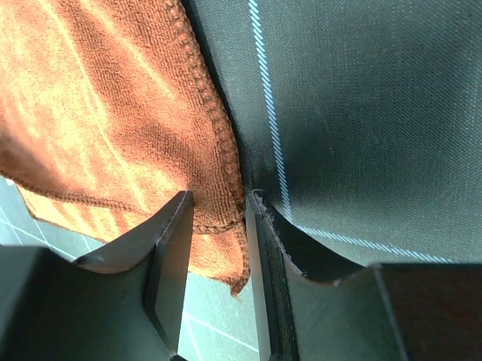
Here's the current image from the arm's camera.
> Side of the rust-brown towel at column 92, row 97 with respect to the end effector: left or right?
left
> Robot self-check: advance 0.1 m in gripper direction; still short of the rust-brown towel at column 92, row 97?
No.
